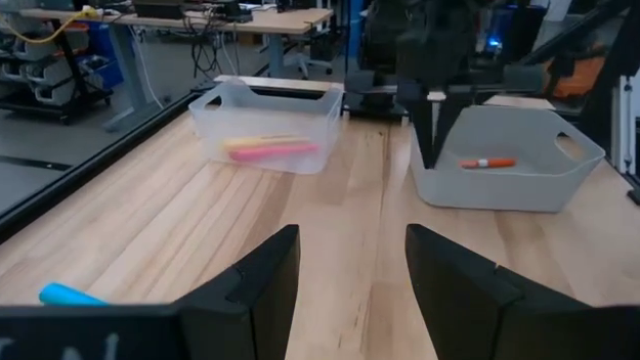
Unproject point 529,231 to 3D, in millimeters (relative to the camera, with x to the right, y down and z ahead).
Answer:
(237, 58, 366)

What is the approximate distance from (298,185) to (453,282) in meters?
0.369

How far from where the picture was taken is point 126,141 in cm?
50.4

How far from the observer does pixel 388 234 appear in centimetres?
36.3

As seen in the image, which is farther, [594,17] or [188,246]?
[594,17]

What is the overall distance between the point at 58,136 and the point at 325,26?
1991 mm

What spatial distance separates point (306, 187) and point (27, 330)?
39.9 cm

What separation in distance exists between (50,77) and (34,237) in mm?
2656

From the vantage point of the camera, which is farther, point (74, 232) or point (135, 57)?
point (135, 57)

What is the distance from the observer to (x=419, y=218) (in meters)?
0.384

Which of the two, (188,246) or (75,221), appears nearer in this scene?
(188,246)

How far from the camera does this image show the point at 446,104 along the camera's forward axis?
0.311 meters

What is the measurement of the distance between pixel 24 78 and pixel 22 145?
49.8 cm

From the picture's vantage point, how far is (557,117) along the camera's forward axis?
16.79 inches

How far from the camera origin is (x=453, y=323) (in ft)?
0.246

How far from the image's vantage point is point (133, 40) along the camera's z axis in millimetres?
2467

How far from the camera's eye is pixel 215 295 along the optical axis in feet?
0.203

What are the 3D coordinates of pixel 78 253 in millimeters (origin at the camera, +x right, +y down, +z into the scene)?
(-247, 75, 338)

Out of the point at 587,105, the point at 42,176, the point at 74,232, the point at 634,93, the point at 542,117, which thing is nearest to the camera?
the point at 74,232

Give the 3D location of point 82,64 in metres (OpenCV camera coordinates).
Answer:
(-1.852, -0.899, 2.599)

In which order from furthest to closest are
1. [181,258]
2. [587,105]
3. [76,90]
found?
1. [76,90]
2. [587,105]
3. [181,258]

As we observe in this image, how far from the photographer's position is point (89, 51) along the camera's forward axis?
2.750 meters

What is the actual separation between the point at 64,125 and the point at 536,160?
3.000 metres
